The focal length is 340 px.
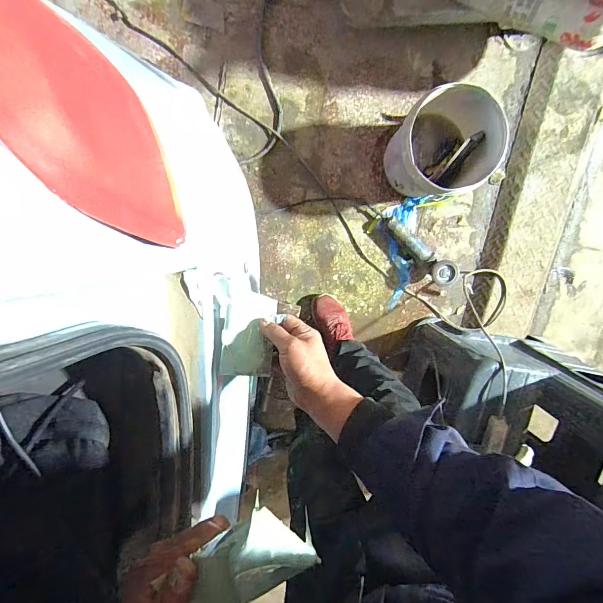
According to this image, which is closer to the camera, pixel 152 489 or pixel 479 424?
pixel 152 489

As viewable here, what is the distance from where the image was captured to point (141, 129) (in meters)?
0.301

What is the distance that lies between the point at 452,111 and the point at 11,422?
46.30 inches

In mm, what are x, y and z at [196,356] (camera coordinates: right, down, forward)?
(-150, 78, 482)

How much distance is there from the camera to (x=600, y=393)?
814mm

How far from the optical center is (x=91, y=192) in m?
0.235

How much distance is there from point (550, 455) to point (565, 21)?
130.5 centimetres

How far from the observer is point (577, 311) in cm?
124.0

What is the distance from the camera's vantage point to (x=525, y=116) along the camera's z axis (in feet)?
3.508

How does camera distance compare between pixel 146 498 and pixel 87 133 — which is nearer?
pixel 87 133

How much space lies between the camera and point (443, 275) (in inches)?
42.66

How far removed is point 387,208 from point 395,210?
25 millimetres

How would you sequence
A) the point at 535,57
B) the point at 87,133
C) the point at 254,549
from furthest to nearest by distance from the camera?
the point at 535,57 > the point at 254,549 > the point at 87,133

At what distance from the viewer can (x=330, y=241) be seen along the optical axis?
1.123 m

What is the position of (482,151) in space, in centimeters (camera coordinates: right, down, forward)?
(49.5, -41.1, 92.1)

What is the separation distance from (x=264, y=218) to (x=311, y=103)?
37.4cm

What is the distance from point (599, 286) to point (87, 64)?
5.153 feet

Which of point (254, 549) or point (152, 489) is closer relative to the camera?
point (254, 549)

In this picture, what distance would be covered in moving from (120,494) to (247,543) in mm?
370

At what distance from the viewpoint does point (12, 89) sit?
0.192 meters

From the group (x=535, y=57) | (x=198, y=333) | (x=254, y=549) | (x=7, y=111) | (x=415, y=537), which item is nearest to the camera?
(x=7, y=111)

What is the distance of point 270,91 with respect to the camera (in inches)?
39.80

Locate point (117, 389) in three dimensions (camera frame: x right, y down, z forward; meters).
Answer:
(-0.272, 0.131, 0.497)
